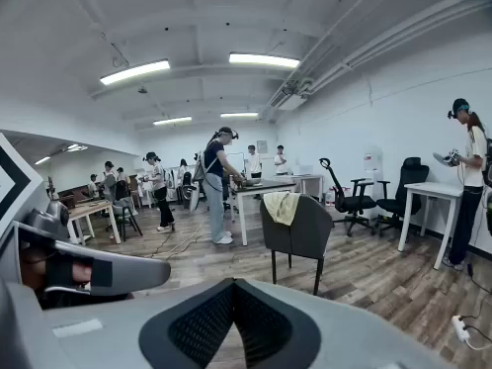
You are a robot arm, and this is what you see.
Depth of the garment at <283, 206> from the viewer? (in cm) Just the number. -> 73.4
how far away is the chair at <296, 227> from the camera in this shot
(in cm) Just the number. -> 76.6
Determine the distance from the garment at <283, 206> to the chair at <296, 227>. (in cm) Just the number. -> 14.7
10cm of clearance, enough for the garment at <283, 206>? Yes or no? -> No.
